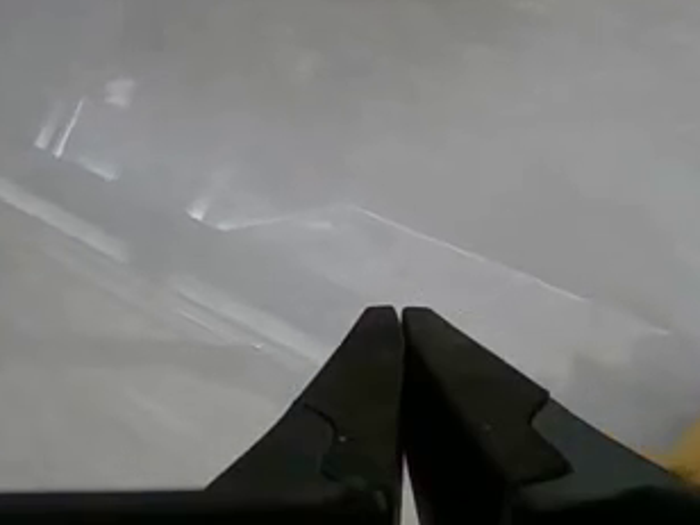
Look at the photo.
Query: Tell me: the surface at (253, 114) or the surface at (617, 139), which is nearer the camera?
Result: Out of the surface at (253, 114) and the surface at (617, 139), closest to the camera is the surface at (617, 139).
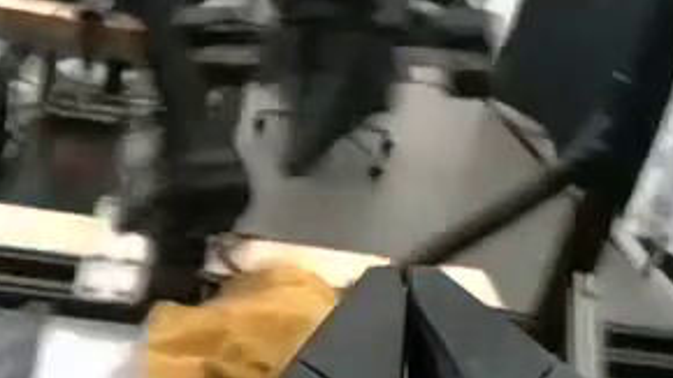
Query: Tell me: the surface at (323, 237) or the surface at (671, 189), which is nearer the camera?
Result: Out of the surface at (323, 237) and the surface at (671, 189), closest to the camera is the surface at (323, 237).
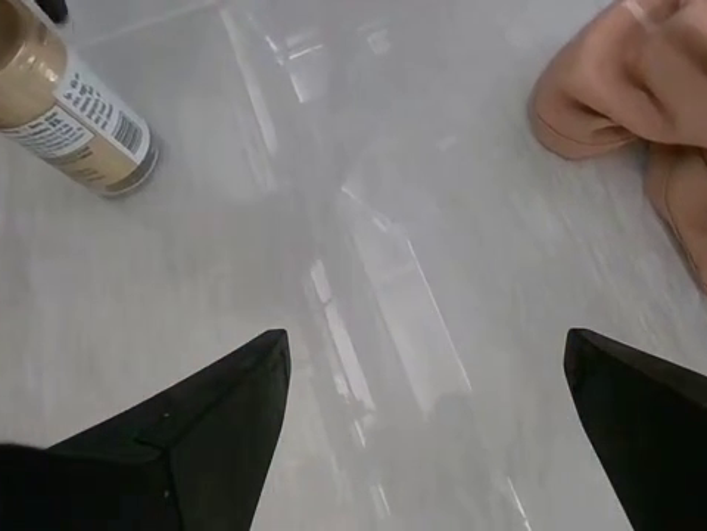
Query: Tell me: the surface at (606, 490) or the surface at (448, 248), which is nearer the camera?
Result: Out of the surface at (606, 490) and the surface at (448, 248), closest to the camera is the surface at (606, 490).
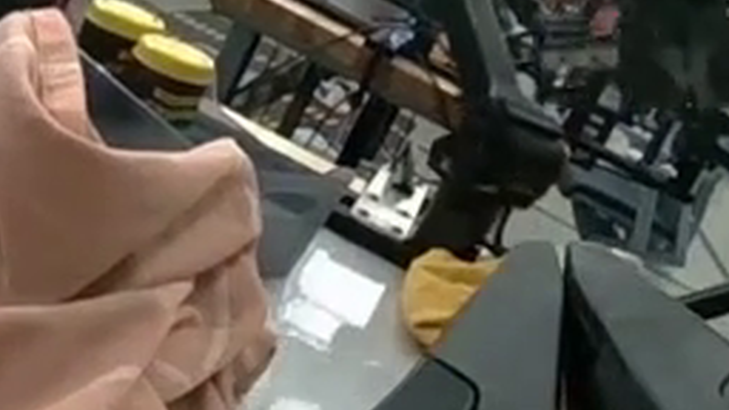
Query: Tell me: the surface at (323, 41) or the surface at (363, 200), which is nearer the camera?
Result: Out of the surface at (323, 41) and the surface at (363, 200), closest to the camera is the surface at (363, 200).
